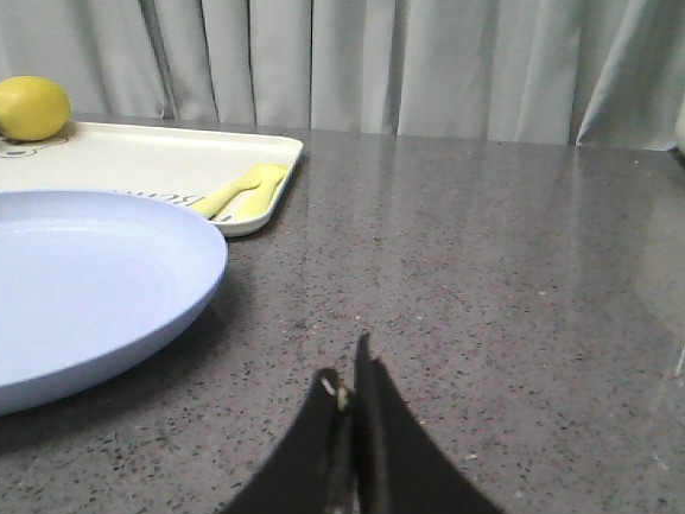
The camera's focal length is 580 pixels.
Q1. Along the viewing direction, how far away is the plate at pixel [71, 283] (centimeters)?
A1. About 34.1 cm.

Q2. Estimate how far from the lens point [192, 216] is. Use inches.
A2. 14.4 in or so.

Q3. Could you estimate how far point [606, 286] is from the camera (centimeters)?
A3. About 37.6 cm from the camera.

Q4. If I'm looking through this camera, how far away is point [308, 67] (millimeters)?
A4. Its depth is about 728 mm.

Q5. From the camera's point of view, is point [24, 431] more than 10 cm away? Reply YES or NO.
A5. YES.

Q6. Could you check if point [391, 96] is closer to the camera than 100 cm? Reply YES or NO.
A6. YES.

